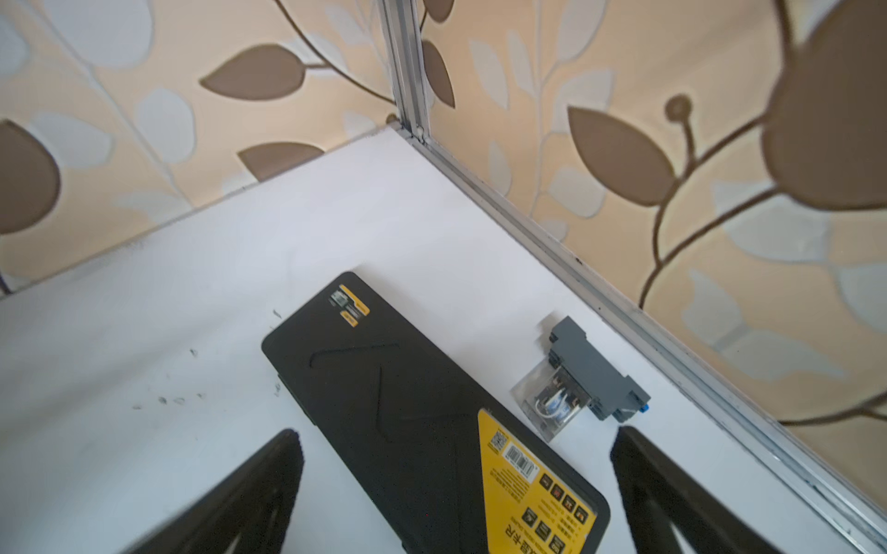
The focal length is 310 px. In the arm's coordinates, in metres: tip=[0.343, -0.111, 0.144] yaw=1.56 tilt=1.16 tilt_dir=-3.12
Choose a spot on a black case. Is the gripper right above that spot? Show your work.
Black case: at (392, 402)
Going straight down, the gripper lands at: (468, 496)
Gap right in the picture ≈ -0.051 m
Gap up in the picture ≈ 0.051 m
Picture right, in the arm's axes = (cos(yaw), sin(yaw)) = (cos(1.56), sin(1.56)) = (0.011, 1.000)
Picture up, in the arm's axes = (-sin(yaw), cos(yaw)) = (-1.000, 0.011)
Move = gap right * picture right + gap up * picture up = -0.051 * (0.011, 1.000) + 0.051 * (-1.000, 0.011) = (-0.052, -0.050) m
New position = tip + move = (0.343, -0.111) + (-0.052, -0.050) = (0.291, -0.161) m
Length of the move = sqrt((-0.052)^2 + (-0.050)^2) = 0.072 m
Lined up (within 0.02 m)? 0.072 >= 0.02, so no
